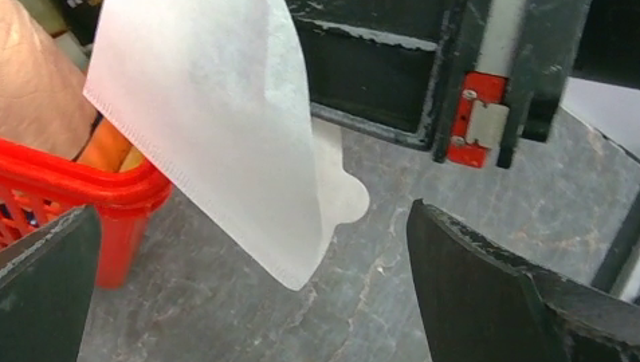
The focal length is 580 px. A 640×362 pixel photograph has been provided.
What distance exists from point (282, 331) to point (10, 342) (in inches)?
14.82

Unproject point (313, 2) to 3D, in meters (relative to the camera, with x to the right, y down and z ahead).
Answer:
(-0.002, -0.049, 0.157)

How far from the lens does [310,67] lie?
15.9 cm

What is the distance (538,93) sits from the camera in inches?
4.65

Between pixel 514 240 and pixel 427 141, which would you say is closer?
pixel 427 141

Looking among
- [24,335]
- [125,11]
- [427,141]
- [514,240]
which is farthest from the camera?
[514,240]

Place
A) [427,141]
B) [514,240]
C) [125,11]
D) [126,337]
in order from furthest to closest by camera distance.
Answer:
[514,240], [126,337], [125,11], [427,141]

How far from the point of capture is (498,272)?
10.1 cm

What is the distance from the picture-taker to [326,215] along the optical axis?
183mm

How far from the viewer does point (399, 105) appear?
0.151m

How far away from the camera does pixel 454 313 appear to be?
121mm

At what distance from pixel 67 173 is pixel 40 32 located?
0.153 meters

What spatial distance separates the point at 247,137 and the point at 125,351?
0.998 ft

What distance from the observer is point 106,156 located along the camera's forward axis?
0.380 metres

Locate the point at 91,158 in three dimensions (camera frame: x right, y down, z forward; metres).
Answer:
(-0.152, -0.015, 0.373)

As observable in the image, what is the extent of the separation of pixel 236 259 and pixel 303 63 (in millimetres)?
340

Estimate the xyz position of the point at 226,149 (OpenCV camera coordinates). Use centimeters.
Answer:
(-3.0, -1.0, 17.9)

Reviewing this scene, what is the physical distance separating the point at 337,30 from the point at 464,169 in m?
0.451

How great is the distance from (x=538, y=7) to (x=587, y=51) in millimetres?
25

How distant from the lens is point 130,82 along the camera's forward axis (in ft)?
0.618

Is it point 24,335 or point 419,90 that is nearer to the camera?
point 24,335

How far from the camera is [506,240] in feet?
1.819

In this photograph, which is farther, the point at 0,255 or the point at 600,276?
the point at 600,276
